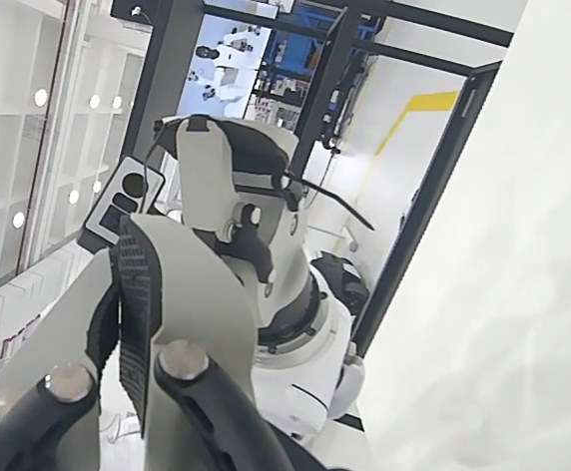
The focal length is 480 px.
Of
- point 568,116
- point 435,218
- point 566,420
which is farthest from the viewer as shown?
point 435,218

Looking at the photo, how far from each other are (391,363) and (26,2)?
4256mm

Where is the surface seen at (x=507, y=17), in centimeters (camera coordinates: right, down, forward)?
(93.1, -91.9, 230.6)

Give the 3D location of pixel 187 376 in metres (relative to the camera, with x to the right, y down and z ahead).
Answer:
(-0.016, 0.025, 0.082)

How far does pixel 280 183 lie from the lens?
229 mm

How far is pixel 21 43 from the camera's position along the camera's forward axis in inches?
151.97

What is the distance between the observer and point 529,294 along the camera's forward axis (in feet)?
1.355

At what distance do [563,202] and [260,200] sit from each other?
10.77 inches

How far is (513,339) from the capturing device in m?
0.415

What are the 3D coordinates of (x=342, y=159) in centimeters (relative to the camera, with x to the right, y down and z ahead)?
(44.0, -58.8, 415.0)

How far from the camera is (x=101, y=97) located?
525.3 centimetres

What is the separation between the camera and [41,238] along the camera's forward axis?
4902 mm

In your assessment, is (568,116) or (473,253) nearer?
(568,116)

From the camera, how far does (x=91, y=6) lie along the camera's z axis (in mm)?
4233

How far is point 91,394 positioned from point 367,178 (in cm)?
331.0

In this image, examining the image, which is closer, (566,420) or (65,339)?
(65,339)

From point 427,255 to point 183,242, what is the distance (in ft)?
1.784

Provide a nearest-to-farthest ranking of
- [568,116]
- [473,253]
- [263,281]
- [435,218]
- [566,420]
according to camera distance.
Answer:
[263,281] < [566,420] < [568,116] < [473,253] < [435,218]

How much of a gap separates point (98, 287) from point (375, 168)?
3210 millimetres

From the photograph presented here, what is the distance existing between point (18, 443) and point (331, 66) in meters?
1.000

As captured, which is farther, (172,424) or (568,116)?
(568,116)

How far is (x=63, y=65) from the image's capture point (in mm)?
4264

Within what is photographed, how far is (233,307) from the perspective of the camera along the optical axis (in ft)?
0.329
